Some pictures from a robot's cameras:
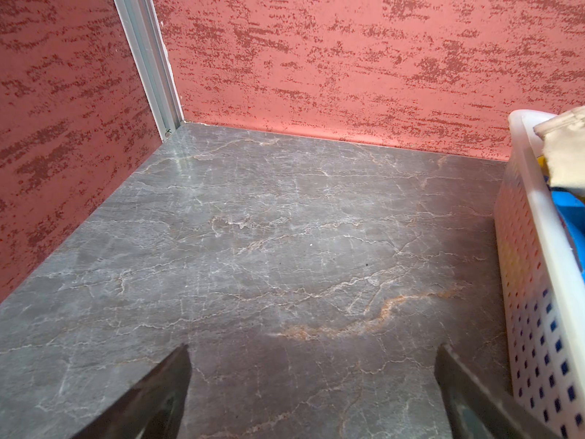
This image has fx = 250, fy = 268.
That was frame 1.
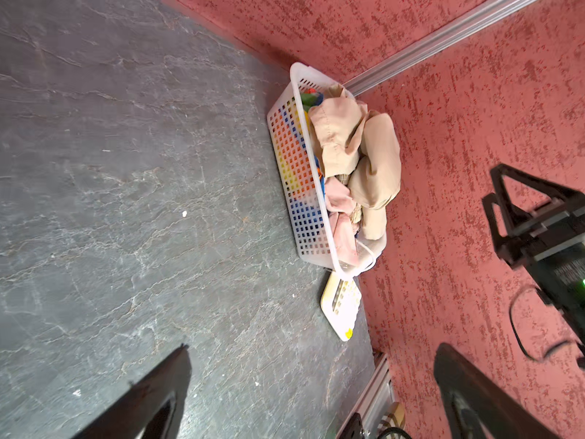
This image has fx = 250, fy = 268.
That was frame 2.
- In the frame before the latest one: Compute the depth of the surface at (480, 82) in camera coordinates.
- That's 0.340 metres.
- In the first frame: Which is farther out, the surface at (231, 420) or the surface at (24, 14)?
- The surface at (24, 14) is further away.
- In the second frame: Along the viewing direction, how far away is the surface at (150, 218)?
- The depth is 0.295 metres.
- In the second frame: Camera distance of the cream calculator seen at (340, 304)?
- It's 0.524 metres away.
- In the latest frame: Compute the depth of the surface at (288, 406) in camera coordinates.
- It's roughly 0.399 metres from the lens.
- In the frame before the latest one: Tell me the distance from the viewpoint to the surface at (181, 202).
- Depth: 0.294 metres.
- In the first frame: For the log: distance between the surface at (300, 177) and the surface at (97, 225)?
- I get 0.226 metres.
